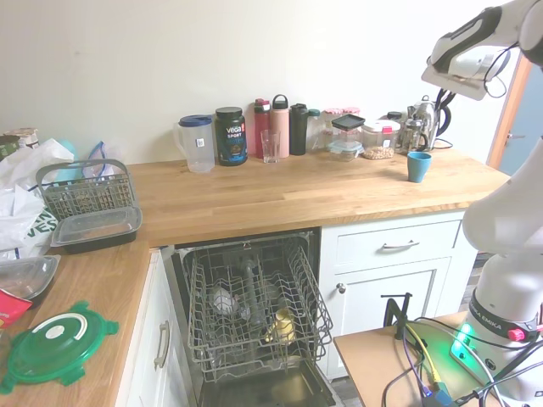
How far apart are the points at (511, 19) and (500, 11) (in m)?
0.035
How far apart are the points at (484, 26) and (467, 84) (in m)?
0.351
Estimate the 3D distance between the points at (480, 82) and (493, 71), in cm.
14.4
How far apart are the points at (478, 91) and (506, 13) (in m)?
0.384
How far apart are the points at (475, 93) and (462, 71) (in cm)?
20.3
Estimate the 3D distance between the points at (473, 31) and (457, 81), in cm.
32.1
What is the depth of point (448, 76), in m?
1.028
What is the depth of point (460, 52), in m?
0.794
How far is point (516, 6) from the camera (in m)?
0.649
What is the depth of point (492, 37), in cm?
69.6
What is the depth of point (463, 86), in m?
1.024
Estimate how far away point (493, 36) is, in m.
0.694
